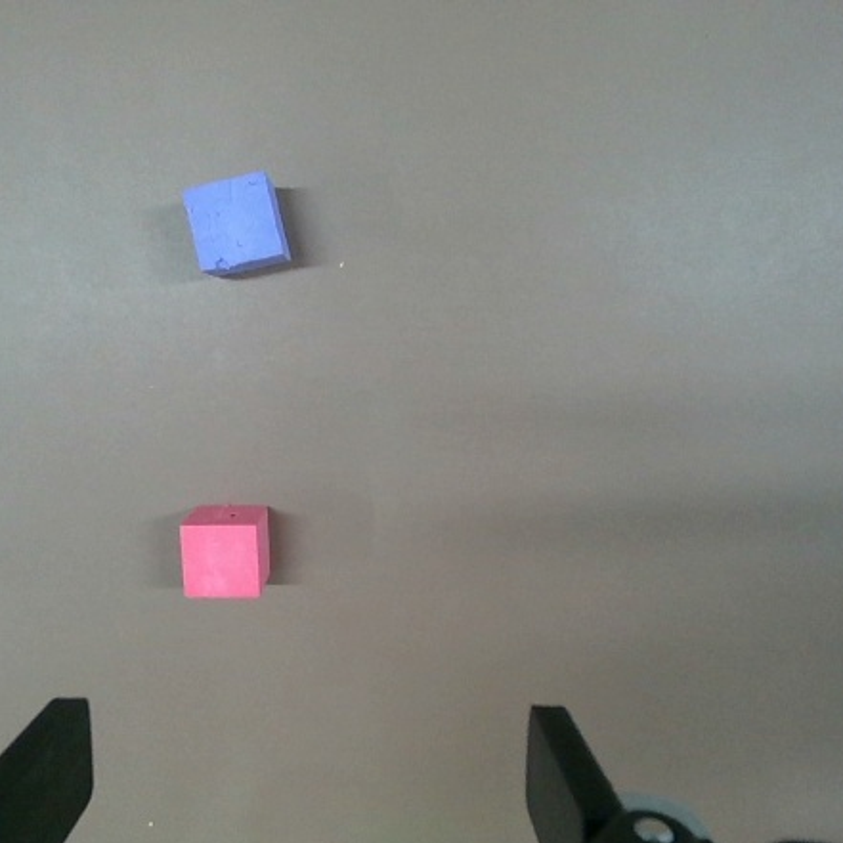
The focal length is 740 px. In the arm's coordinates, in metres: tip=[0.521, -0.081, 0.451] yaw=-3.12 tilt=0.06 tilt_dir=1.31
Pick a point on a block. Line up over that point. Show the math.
Block: at (239, 237)
Spot straight below the gripper: (354, 462)
Gap right in the image ≈ -0.077 m
Gap up in the image ≈ 0.173 m
Image right, in the arm's axes = (cos(yaw), sin(yaw)) = (cos(-3.12), sin(-3.12)) = (-1.000, -0.022)
Image up, in the arm's axes = (-sin(yaw), cos(yaw)) = (0.022, -1.000)
Move = gap right · image right + gap up · image up = -0.077 · (-1.000, -0.022) + 0.173 · (0.022, -1.000) = (0.081, -0.171) m
Target = tip + move = (0.521, -0.081) + (0.081, -0.171) = (0.602, -0.252) m
Length of the move = √(0.081² + (-0.171)²) = 0.189 m
Lined up already (within 0.02 m)? 0.189 ≥ 0.02, so no
